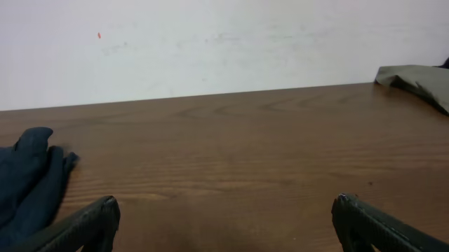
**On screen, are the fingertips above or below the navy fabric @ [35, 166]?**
below

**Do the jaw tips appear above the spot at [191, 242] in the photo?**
yes

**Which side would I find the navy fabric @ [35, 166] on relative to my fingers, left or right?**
left

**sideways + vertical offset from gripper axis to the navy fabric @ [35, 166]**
left by 27.3 cm and down by 12.3 cm

